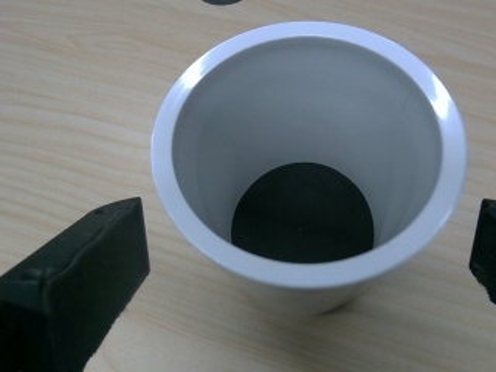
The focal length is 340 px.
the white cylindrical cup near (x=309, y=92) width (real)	0.092 meters
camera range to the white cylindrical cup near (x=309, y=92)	0.139 meters
